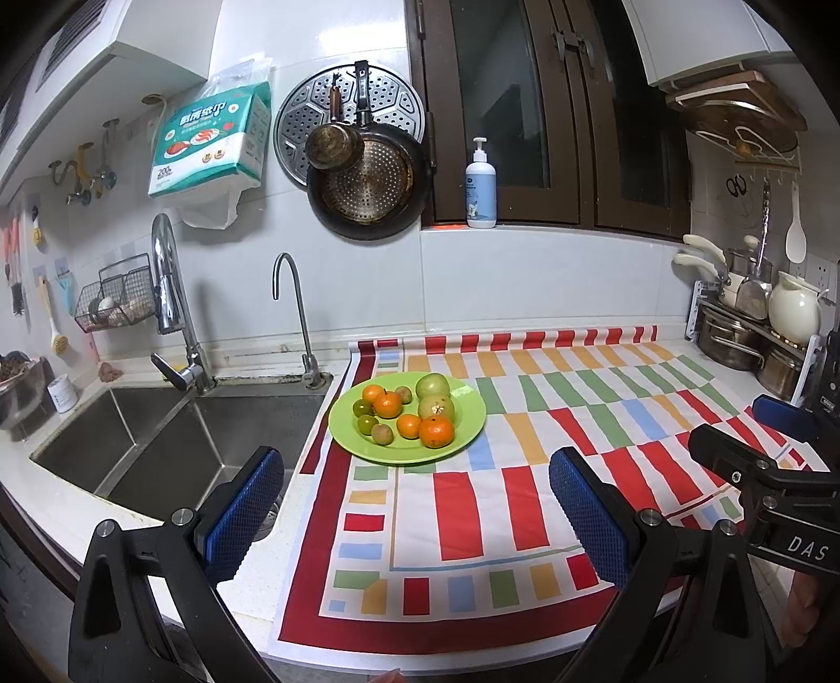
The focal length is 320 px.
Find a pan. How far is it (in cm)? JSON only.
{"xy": [371, 200], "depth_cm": 51.5}
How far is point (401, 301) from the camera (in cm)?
64.2
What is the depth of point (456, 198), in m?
0.62
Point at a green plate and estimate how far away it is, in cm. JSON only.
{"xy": [471, 411], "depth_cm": 44.5}
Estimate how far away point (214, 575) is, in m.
0.06
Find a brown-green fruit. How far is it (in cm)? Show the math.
Position in the image: (433, 406)
Edge pixels: (419, 405), (454, 409)
Apparent size = √((454 − 419)² + (409 − 405)²) = 35 px
True size ≈ 4.6 cm
Depth = focal length × true size / apparent size = 320 × 4.6 / 35 = 42.1 cm
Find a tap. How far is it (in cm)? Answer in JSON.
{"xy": [313, 378], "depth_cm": 57.3}
